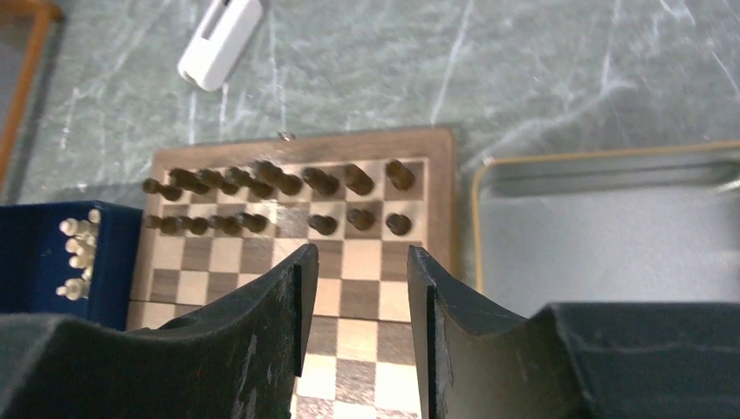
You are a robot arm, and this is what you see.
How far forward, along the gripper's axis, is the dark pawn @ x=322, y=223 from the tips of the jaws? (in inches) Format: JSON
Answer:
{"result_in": 3.7}
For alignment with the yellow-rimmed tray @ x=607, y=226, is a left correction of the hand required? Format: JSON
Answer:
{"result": false}
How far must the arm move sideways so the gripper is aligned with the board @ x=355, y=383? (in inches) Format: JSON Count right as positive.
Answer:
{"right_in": -0.4}
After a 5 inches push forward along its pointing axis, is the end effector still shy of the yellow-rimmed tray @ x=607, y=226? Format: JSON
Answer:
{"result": false}
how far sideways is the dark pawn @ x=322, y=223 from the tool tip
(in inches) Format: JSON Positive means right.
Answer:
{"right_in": -1.4}
